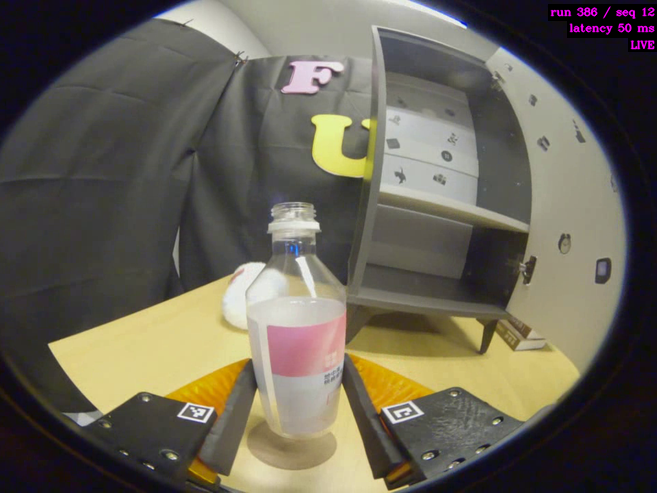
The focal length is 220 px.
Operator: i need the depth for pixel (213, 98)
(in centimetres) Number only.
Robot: 79.5
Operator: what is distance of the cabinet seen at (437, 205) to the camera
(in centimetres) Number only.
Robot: 35.7
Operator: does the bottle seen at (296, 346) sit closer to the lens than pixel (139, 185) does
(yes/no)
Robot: Yes
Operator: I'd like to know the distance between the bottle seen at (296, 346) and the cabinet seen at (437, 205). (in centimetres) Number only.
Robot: 36.5
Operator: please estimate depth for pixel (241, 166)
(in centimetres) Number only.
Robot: 86.3
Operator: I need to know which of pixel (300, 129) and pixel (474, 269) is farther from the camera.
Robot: pixel (300, 129)
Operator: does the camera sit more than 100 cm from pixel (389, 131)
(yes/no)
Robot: No
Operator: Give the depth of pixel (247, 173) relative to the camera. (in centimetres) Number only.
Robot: 87.1
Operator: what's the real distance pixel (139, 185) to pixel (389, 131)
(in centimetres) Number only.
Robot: 95.6
